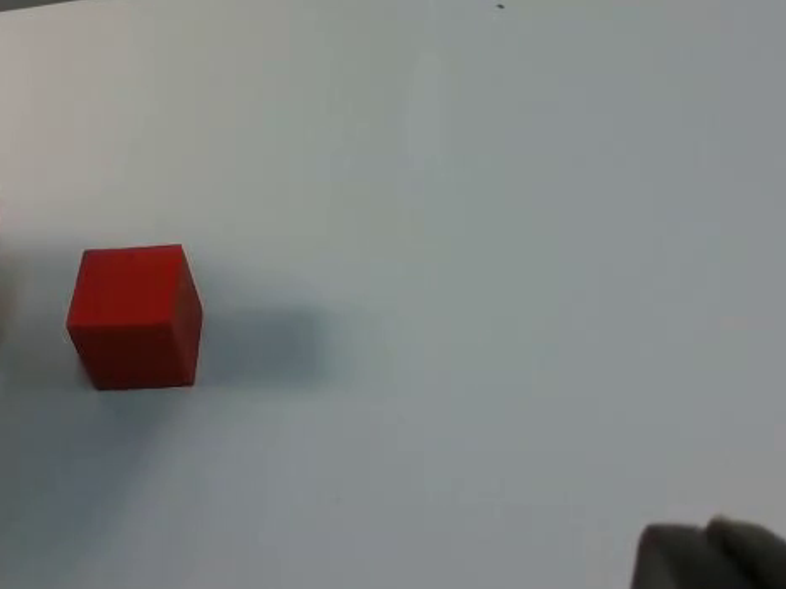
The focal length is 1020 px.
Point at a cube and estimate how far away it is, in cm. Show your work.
Pixel: (135, 317)
Edge pixels: (131, 248), (139, 389)
Apparent size = √((139 - 131)² + (389 - 248)²) = 141 px
Physical size ≈ 6.9 cm
Depth = focal length · physical size / apparent size = 1020 · 6.9 / 141 = 49.9 cm
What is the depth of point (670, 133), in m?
0.575
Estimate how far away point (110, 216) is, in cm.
59.1
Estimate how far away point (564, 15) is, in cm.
65.9
